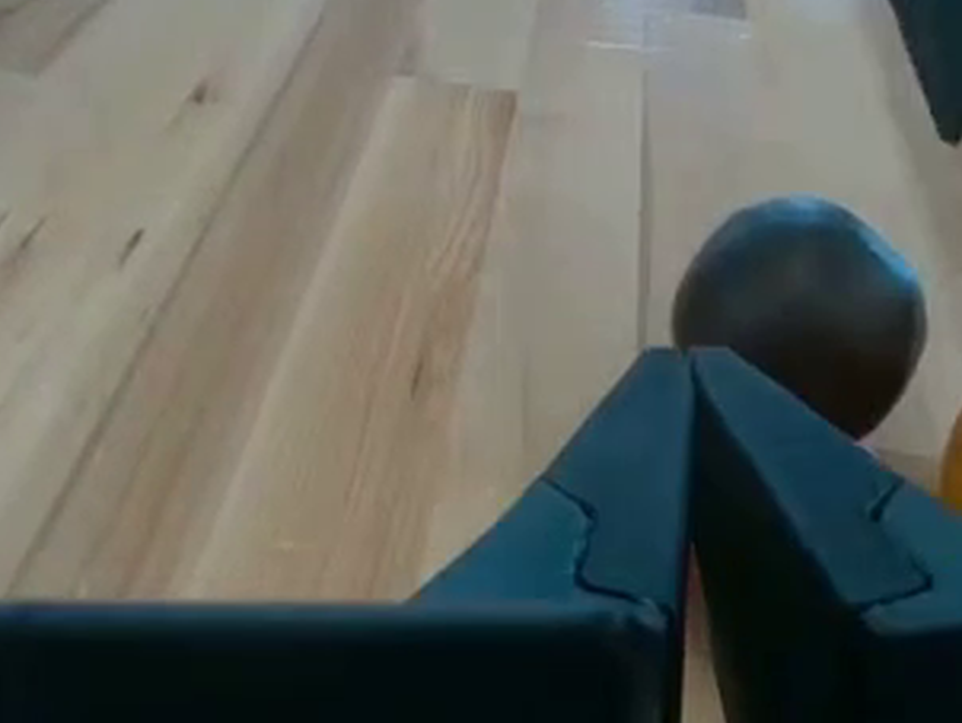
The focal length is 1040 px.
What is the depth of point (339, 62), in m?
0.364
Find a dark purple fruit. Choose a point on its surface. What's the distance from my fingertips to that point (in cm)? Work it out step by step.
Where the fingertips would meet: at (701, 396), depth ~ 11.0 cm
Dark purple fruit: at (801, 294), depth ~ 21.9 cm
Forward = object depth - fingertip depth = 21.9 - 11.0 = 10.9 cm
Right of the fingertips ~ 3.1 cm
Down from the fingertips ~ -0.2 cm
Distance = sqrt(forward**2 + right**2 + down**2) = sqrt(10.9**2 + 3.1**2 + (-0.2)**2) = 11.3 cm
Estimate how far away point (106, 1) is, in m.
0.376
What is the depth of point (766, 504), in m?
0.073
